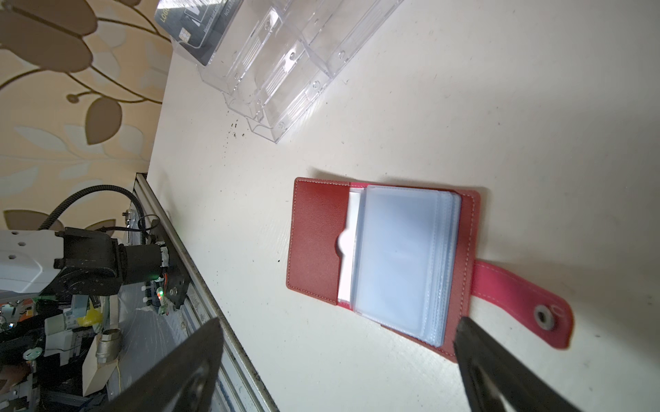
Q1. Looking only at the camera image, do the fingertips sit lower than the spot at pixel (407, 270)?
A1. Yes.

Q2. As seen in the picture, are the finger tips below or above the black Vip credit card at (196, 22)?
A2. The finger tips appear below the black Vip credit card at (196, 22) in the picture.

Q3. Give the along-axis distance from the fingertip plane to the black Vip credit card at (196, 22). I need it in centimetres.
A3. About 21.4 centimetres along the axis.

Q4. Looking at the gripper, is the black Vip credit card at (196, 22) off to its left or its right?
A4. The answer is left.

